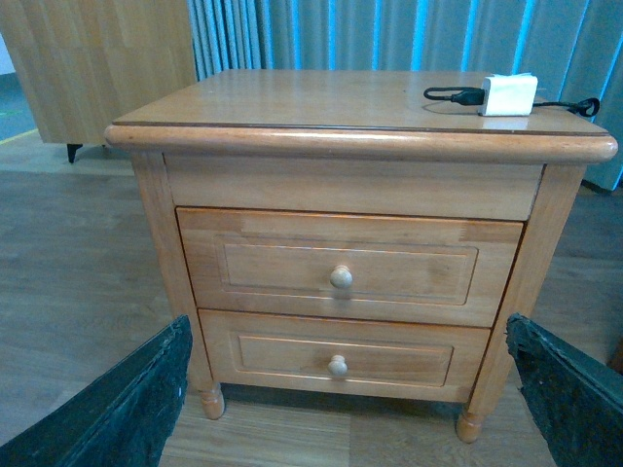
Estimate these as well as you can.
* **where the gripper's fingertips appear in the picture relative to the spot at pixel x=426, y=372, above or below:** above
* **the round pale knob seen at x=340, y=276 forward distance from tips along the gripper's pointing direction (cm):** 28
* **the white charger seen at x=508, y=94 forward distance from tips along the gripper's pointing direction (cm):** 32
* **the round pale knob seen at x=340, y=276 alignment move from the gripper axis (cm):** right: 2 / down: 18
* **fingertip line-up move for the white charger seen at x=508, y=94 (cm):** right: 18 / up: 0
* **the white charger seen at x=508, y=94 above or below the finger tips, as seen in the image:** above
